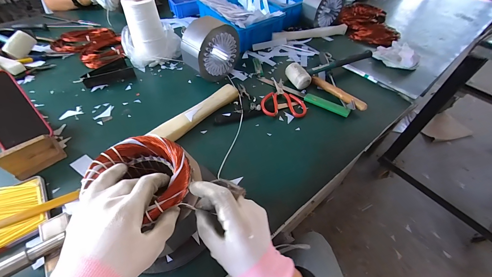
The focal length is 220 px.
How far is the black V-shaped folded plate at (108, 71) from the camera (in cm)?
63.5
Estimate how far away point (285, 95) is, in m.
0.588
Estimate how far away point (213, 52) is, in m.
0.569
